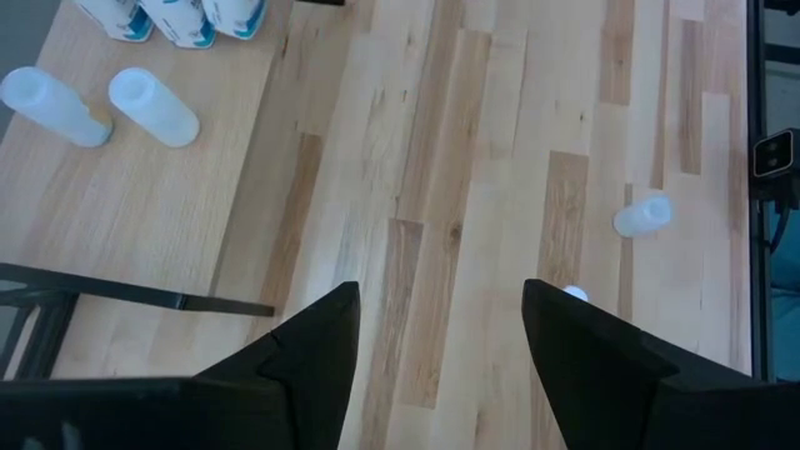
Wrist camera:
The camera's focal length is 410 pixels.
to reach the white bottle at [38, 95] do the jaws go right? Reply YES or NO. NO
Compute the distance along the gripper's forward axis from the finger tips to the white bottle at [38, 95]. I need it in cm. 18.1 cm
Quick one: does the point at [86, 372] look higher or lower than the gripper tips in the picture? lower
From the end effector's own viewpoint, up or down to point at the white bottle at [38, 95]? up
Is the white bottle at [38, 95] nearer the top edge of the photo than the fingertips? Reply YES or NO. YES
